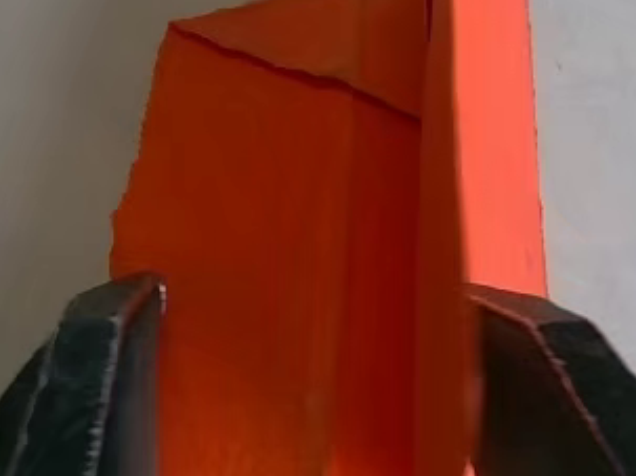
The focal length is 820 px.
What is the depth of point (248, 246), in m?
0.111
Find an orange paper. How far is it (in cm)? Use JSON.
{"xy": [332, 172], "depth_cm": 11.5}
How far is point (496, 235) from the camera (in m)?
0.123
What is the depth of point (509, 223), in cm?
12.5
